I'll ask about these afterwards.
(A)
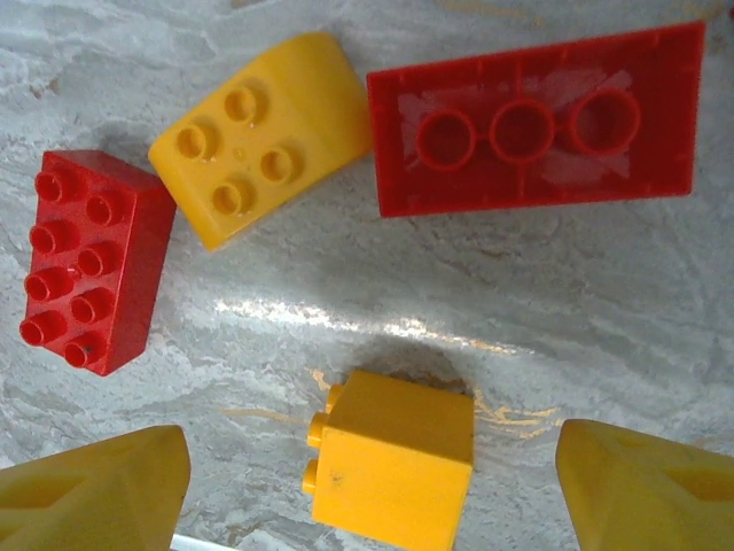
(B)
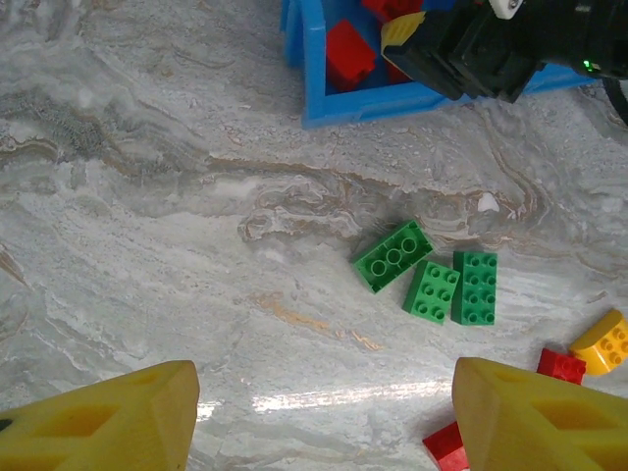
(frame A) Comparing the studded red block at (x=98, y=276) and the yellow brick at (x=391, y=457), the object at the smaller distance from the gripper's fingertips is the yellow brick.
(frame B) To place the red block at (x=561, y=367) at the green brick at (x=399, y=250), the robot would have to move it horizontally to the left in the image.
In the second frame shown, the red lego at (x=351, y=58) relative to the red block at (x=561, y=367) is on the left.
